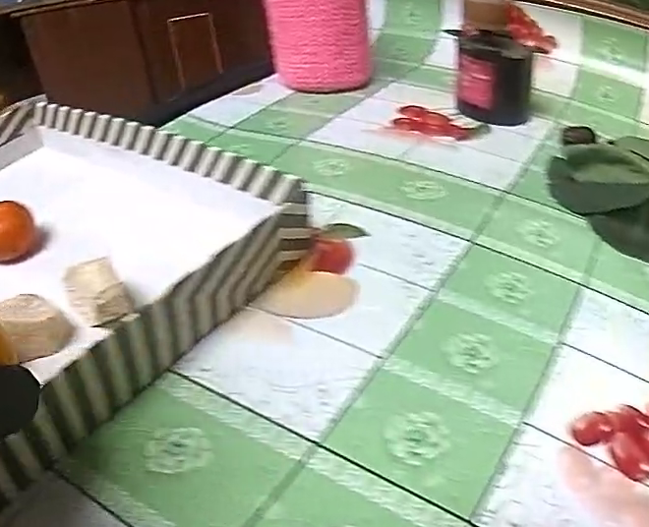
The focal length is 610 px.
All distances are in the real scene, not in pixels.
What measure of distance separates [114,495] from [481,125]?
1.140ft

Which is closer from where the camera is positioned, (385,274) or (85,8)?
(385,274)

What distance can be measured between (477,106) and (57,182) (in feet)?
0.93

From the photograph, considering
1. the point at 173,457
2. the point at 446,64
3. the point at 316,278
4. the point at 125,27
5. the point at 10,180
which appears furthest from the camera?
the point at 125,27

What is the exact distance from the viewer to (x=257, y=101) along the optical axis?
1.511 ft

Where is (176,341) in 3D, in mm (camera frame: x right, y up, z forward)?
(-56, -29, 223)

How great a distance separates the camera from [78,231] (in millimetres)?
296

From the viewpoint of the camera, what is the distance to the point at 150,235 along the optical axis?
290 mm

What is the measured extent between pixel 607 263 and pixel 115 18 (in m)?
1.36

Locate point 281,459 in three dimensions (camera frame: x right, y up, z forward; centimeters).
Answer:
(-1.3, -6.4, 19.0)

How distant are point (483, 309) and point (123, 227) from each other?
0.582 feet

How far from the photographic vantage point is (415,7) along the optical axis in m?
0.56

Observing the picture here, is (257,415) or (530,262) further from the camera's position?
(530,262)

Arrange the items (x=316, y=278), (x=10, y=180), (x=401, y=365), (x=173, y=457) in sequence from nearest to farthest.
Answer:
1. (x=173, y=457)
2. (x=401, y=365)
3. (x=316, y=278)
4. (x=10, y=180)

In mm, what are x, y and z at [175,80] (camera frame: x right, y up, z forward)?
(-346, 475, 1448)

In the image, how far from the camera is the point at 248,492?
0.18 meters

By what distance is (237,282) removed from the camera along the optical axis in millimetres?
243

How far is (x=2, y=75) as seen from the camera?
184.0cm

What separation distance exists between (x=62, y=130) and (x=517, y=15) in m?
0.40

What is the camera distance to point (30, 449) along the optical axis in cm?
17.5

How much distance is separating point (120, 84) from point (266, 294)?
1378 millimetres

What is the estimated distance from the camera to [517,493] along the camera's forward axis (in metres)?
0.18

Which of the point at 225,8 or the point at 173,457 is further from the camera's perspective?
the point at 225,8
